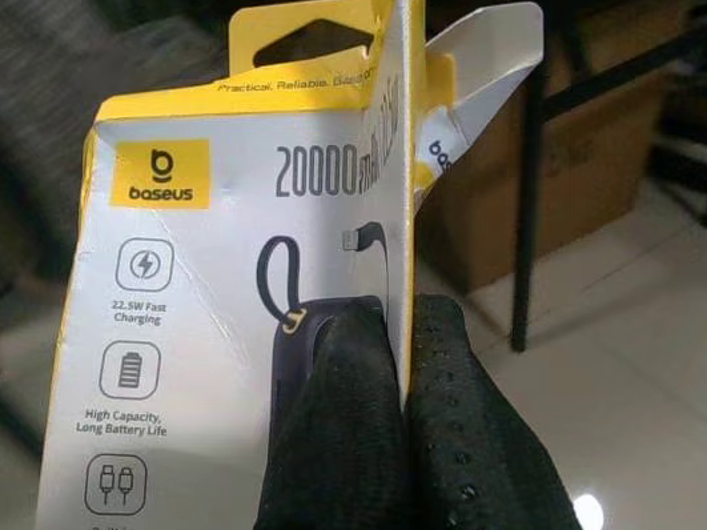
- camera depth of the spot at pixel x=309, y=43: 131 mm
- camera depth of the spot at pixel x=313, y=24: 130 mm
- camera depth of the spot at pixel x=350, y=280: 122 mm
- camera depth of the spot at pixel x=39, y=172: 682 mm
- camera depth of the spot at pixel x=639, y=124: 1055 mm
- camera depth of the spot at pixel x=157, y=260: 122 mm
